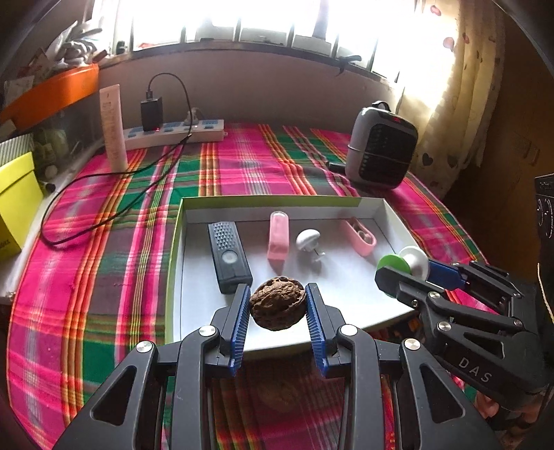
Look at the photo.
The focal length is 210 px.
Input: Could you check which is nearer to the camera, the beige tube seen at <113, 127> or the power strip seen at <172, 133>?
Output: The beige tube.
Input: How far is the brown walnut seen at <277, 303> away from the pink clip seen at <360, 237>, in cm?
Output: Around 14.7 centimetres.
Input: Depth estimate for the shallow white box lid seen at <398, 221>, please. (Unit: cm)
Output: Around 22.3 centimetres.
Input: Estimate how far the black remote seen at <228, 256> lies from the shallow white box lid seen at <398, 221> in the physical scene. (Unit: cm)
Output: Around 19.3 centimetres.
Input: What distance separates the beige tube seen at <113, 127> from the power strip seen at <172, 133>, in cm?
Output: Around 13.2 centimetres.
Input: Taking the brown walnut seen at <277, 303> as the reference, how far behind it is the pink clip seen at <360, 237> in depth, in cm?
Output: Around 11.3 centimetres.
